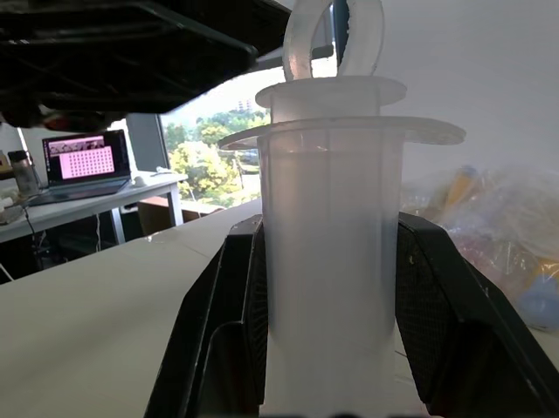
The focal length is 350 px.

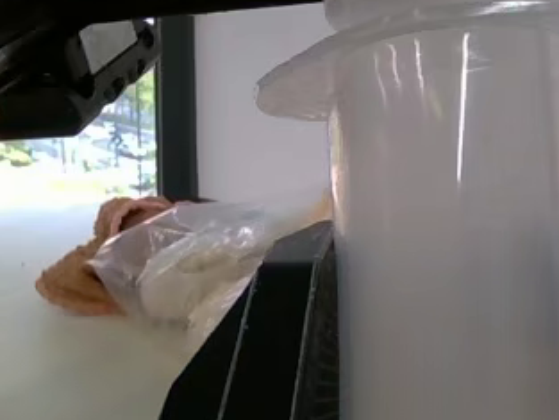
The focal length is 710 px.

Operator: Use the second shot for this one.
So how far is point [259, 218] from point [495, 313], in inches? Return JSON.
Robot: {"estimate_in": 17.1}
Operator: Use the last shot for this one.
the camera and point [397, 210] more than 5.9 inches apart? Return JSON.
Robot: {"estimate": false}
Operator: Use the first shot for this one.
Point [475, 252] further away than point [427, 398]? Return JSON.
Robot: {"estimate": true}
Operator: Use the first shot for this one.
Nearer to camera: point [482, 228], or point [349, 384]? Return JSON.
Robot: {"estimate": "point [349, 384]"}
